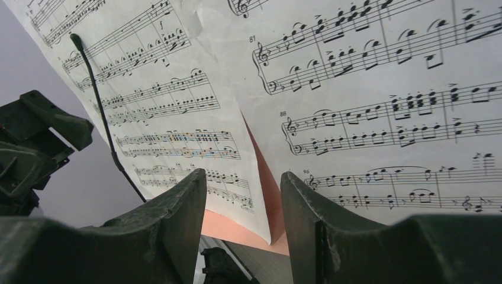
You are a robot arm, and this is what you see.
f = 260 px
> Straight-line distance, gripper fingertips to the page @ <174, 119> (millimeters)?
89
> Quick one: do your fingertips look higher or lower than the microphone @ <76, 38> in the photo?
lower
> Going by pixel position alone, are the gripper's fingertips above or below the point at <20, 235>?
above
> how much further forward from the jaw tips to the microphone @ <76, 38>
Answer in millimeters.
117
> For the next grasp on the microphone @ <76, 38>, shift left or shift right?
left
